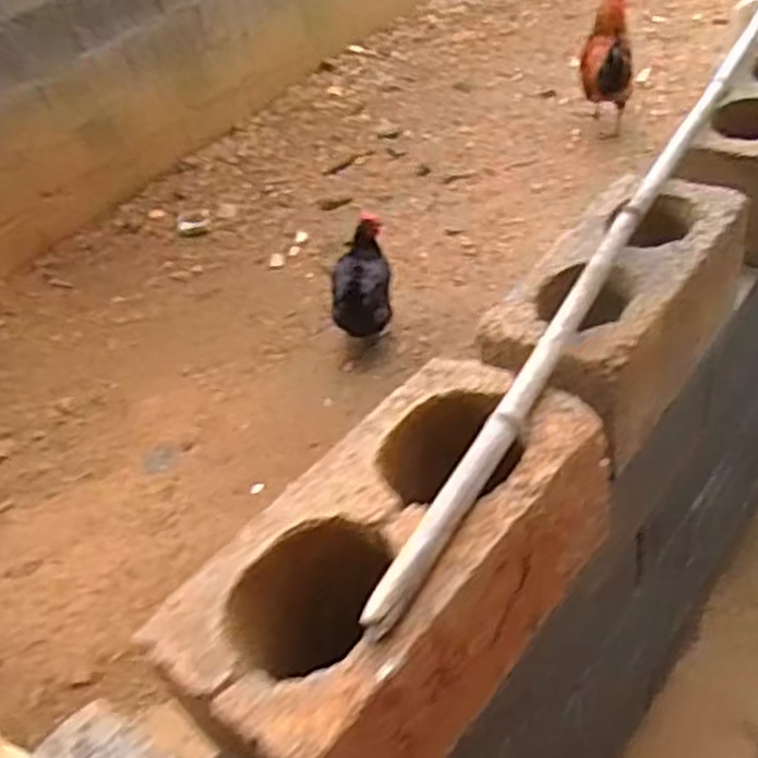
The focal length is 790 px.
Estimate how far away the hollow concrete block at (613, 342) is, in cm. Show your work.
Edge pixels: (727, 188), (561, 390)
Real size ~ 29.1 cm
Size in pixels = sqrt((727 - 561)**2 + (390 - 188)**2) = 261 px
Depth = focal length * real size / size in pixels = 790 * 29.1 / 261 = 88.1 cm
